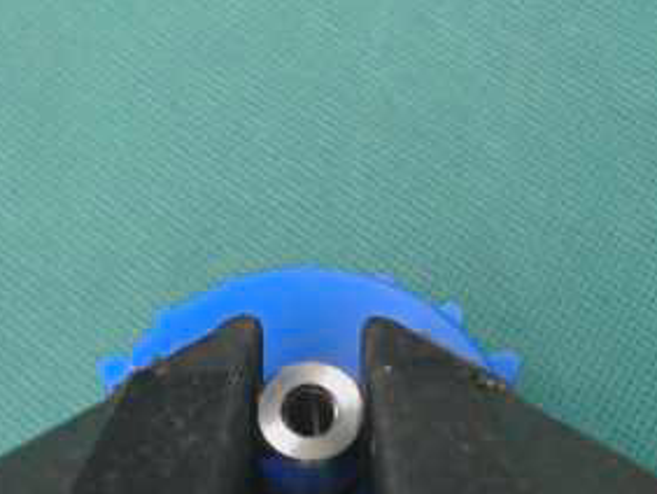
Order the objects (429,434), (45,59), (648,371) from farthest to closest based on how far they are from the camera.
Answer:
(45,59) > (648,371) > (429,434)

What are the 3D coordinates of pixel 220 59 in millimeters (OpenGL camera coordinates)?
(-18, 31, -249)

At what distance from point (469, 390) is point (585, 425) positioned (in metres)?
0.093

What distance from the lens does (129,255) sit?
231 mm

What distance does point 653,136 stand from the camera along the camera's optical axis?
240 millimetres

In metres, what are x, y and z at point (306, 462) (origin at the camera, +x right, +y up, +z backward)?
(-0.002, -0.020, -0.138)

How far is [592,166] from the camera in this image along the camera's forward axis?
0.779ft

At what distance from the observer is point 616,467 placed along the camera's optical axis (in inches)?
4.32

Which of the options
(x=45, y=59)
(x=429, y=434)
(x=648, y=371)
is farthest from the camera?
(x=45, y=59)

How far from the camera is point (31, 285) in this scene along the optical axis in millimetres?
229

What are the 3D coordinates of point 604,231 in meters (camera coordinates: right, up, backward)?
(0.042, 0.002, -0.232)

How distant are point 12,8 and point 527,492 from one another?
174 mm

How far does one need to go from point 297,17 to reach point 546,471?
0.155 metres

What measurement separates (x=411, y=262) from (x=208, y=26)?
5.5 centimetres

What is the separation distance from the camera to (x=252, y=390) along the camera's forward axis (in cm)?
13.8

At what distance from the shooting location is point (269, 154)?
0.787 ft

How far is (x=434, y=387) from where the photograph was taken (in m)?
0.128

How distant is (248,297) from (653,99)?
0.095 m

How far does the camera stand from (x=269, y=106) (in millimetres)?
244

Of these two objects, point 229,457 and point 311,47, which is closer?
point 229,457

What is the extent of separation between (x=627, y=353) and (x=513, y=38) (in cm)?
5.9

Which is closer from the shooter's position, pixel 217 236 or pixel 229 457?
pixel 229 457

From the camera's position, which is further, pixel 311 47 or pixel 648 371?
pixel 311 47
